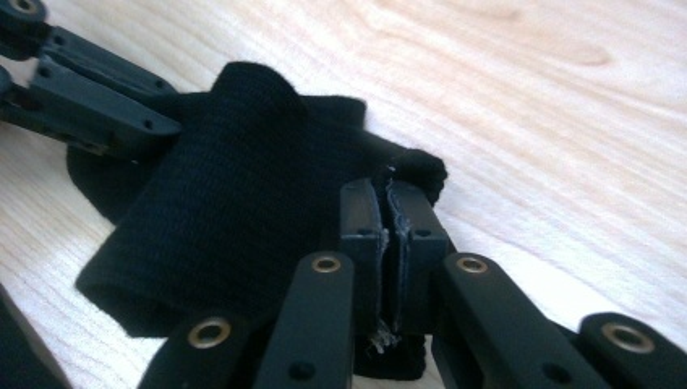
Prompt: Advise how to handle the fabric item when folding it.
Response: Pinch it gently by the edges and fold slowly so the knit doesn't snag or stretch.

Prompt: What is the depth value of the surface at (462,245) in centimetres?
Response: 11.9

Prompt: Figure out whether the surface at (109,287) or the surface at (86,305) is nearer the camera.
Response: surface at (109,287)

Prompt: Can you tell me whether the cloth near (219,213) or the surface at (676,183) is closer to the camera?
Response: cloth near (219,213)

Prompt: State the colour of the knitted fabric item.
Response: Black

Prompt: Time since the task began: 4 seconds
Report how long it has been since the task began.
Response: 4 seconds

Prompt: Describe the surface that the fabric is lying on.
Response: A light wood-grain surface

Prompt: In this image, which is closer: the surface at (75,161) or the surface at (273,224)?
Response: surface at (273,224)

